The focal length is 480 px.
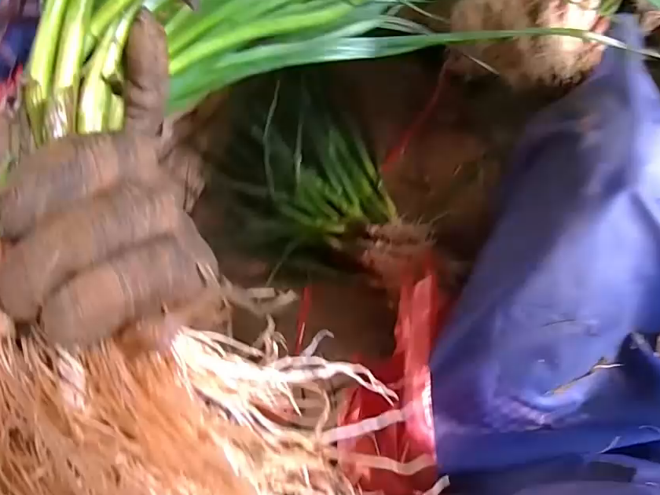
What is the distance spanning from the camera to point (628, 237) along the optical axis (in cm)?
23.5

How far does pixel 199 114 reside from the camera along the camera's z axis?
1050mm

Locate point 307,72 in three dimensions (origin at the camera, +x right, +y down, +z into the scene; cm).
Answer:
(-5.7, -31.5, 85.0)

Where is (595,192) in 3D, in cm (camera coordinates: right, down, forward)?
(14.1, -3.2, 23.1)

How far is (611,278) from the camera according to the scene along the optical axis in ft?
0.827

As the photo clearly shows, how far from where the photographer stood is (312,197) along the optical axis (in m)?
0.811

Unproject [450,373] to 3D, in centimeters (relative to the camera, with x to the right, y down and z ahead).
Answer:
(8.0, 8.7, 31.7)

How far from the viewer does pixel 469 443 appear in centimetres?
31.7

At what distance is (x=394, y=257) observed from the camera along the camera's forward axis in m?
0.700

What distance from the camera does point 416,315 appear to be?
35.1 cm

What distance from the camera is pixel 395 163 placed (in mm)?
814

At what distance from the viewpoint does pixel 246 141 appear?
0.890m

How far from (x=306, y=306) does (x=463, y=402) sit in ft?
1.925
